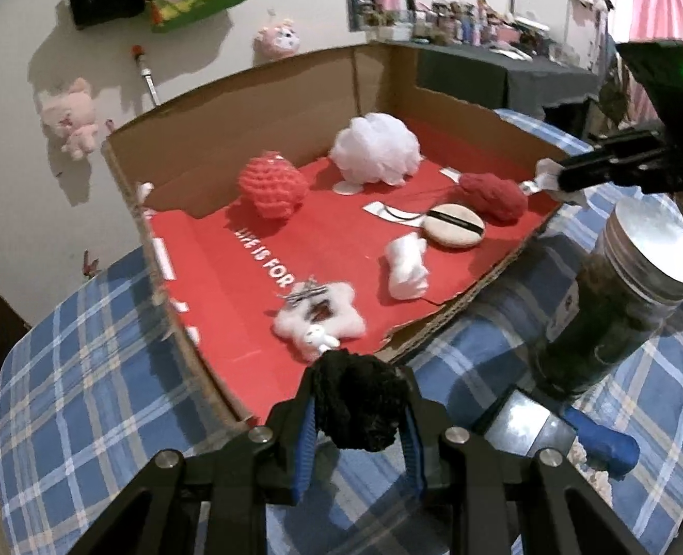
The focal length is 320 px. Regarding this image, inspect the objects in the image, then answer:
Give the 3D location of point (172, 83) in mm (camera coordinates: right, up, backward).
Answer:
(-578, 662, -812)

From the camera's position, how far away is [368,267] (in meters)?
0.25

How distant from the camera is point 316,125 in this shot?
34.3 centimetres

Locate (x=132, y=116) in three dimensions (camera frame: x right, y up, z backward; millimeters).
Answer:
(-706, 549, -795)

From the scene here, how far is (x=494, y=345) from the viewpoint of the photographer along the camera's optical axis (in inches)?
7.55

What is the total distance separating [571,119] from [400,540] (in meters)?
2.12

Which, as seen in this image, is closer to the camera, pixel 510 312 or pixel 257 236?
pixel 510 312

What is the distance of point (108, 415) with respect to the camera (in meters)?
0.18

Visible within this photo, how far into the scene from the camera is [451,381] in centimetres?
17.7

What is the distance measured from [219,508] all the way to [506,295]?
8.99 inches

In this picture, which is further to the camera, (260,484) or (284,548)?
(284,548)

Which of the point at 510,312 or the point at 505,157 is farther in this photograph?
the point at 505,157

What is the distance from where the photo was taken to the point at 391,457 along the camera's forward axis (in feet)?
0.50

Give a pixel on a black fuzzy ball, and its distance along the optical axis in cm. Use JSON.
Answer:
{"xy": [359, 402], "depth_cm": 9.5}

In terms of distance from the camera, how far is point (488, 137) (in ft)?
1.01

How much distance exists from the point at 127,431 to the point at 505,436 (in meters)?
0.24

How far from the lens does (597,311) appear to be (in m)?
0.12

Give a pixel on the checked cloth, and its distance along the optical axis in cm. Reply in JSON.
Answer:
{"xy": [98, 351], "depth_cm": 22.3}

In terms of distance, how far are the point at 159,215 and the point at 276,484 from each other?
0.954ft

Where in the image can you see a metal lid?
(654, 240)
